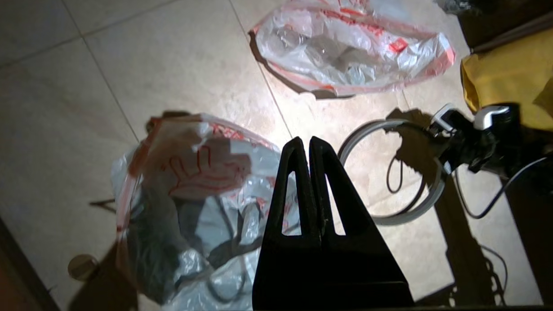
Camera-to-full trash bag at pixel column 348, row 57 range in cm?
56.0 centimeters
Is the spot at pixel column 404, row 186 set back farther from the camera than the spot at pixel column 34, row 78? True or false?
True
From this vantage point, how far off is the spot at pixel column 541, row 286 in cm?
80.8 centimeters
Okay, how far behind the spot at pixel column 336, row 44 does the spot at pixel column 391, row 126 sit in cm?
17.4 centimeters
Could you estimate how far the spot at pixel column 417, row 207 is from the camera in cm?
74.1 centimeters
distance from camera to the spot at pixel column 282, row 128 in cm?
68.0 centimeters
